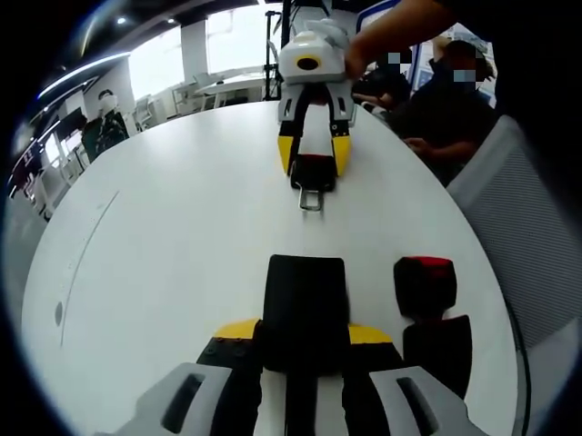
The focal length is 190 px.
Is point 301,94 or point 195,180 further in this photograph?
point 195,180

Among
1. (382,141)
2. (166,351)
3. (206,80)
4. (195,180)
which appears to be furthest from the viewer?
(206,80)

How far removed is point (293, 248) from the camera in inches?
6.57

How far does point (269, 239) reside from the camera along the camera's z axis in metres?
0.173

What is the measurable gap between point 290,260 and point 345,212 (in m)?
0.098

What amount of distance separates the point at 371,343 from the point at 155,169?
0.393m

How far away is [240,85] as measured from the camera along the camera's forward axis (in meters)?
1.319

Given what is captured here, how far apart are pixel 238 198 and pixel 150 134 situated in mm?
545

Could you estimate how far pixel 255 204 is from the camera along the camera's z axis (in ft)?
0.658

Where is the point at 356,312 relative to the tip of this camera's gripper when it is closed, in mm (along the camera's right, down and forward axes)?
(38, 2, 15)

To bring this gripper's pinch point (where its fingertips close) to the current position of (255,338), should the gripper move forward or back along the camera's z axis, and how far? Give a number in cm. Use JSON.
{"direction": "back", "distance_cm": 3.3}

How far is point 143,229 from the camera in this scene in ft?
0.584

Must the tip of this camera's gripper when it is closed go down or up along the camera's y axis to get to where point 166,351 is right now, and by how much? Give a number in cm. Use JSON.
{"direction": "down", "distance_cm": 3.5}

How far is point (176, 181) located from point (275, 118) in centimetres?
26.9

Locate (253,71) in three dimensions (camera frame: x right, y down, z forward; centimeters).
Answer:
(-91.4, -315.0, 270.2)

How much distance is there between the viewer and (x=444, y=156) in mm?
491

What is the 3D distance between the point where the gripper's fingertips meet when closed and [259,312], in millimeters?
36

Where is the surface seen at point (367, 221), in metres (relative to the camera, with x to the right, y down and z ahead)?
(0.069, -0.011, 0.188)

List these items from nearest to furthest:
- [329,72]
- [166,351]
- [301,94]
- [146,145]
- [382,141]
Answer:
[166,351], [329,72], [301,94], [382,141], [146,145]

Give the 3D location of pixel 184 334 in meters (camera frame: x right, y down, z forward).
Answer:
(-0.090, 0.079, 0.114)

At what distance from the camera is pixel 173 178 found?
24.0cm

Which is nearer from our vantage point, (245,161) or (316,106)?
(245,161)

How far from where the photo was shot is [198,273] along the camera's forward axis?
0.148 m

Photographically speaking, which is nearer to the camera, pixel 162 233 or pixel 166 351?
pixel 166 351

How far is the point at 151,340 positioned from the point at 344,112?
30.6 cm

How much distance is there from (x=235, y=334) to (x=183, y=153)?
34.3 cm

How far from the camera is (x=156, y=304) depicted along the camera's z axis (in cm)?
12.6
